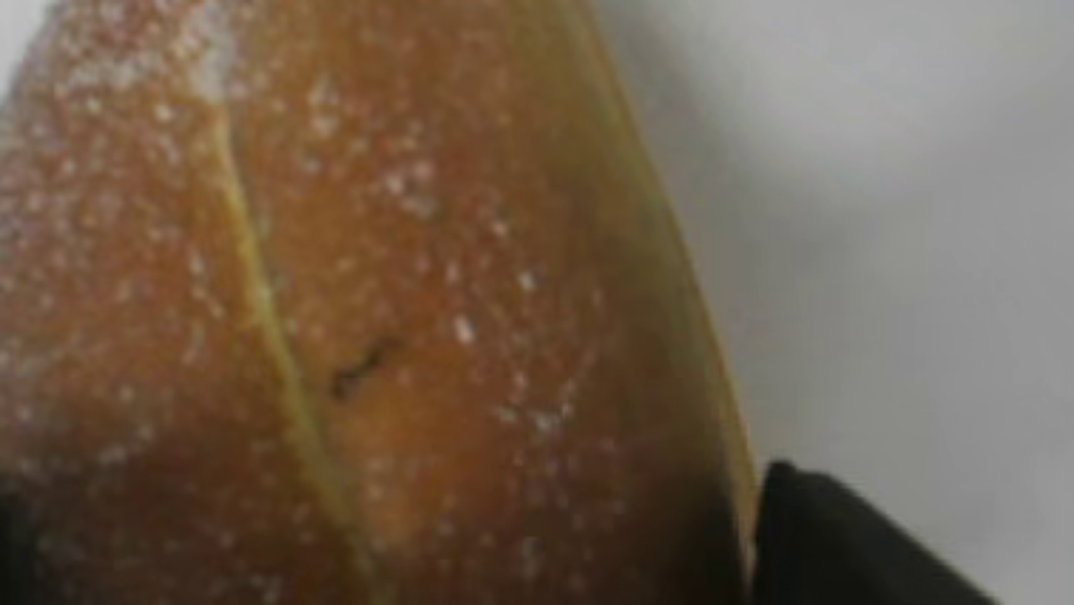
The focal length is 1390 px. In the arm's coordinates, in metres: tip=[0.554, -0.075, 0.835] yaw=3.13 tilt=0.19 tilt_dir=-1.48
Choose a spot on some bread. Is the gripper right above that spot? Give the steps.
Bread: at (331, 387)
Going straight down, the gripper lands at: (380, 572)
Gap right in the image: about -0.004 m
Gap up in the image: about 0.021 m
Image right, in the arm's axes = (cos(yaw), sin(yaw)) = (cos(3.13), sin(3.13)) = (-1.000, 0.012)
Image up, in the arm's axes = (-sin(yaw), cos(yaw)) = (-0.012, -1.000)
Move = gap right * image right + gap up * image up = -0.004 * (-1.000, 0.012) + 0.021 * (-0.012, -1.000) = (0.004, -0.021) m
Target = tip + move = (0.554, -0.075) + (0.004, -0.021) = (0.558, -0.096) m
Length of the move = sqrt(0.004^2 + (-0.021)^2) = 0.021 m
Lined up (within 0.02 m)? 0.021 >= 0.02, so no
